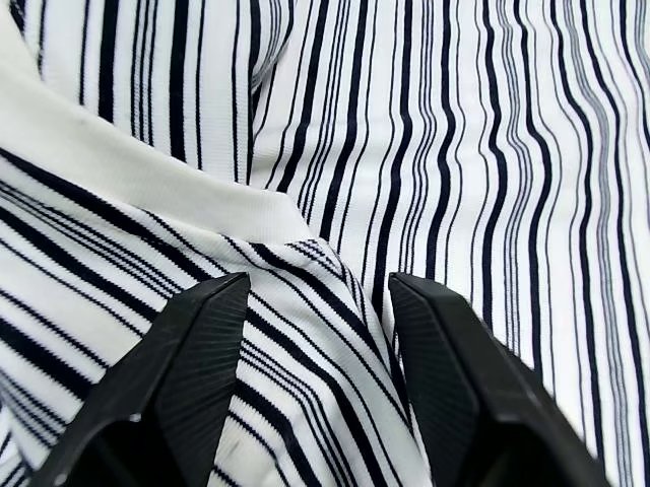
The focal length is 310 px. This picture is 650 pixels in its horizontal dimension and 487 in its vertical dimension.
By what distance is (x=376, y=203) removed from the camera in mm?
126

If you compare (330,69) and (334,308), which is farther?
(330,69)

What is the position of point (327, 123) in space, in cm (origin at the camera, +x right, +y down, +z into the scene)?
(0.1, -5.7, 12.8)

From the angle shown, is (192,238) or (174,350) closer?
(174,350)

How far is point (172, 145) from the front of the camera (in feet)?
0.349

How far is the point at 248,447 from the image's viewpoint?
0.089 meters

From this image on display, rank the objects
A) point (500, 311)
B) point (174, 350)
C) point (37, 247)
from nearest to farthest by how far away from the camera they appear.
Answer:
point (174, 350)
point (37, 247)
point (500, 311)

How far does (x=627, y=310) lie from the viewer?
11.5 centimetres

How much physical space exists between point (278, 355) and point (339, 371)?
21 millimetres

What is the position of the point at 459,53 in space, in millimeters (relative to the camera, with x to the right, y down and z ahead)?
(64, -98, 146)

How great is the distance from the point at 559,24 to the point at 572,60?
24 mm

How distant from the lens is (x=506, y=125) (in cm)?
13.7

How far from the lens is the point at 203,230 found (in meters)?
0.100

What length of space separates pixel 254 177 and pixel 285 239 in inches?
1.16

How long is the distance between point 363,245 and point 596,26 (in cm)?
17.9

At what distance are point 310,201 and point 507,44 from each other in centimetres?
12.8

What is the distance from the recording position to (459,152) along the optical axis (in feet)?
0.433

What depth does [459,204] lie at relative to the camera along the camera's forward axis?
0.412 ft

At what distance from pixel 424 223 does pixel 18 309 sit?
0.433 feet

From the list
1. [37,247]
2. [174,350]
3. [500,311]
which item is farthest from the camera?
[500,311]

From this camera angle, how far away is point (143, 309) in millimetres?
93

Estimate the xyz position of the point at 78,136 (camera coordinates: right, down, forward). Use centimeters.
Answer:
(-7.1, -3.6, 8.9)
